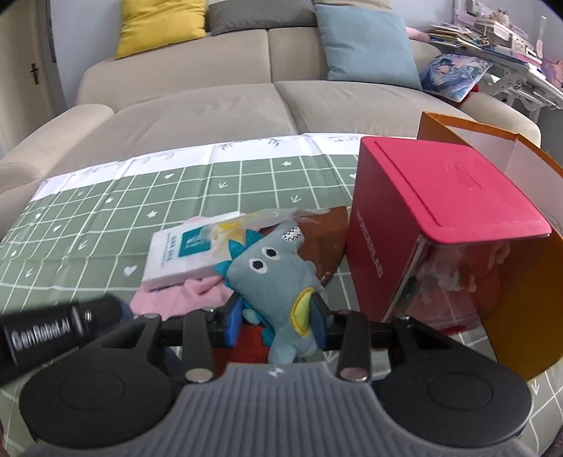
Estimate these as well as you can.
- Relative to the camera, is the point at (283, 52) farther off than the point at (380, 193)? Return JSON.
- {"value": true}
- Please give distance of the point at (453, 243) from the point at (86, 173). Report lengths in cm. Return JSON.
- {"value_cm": 59.7}
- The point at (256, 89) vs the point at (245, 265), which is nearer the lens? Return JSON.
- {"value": "point at (245, 265)"}
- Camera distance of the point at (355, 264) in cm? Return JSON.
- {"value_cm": 21.7}
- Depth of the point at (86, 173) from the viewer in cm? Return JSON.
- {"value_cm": 43.3}
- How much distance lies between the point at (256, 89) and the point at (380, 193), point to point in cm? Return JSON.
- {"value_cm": 80.2}
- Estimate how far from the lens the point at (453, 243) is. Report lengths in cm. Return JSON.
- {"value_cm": 9.9}
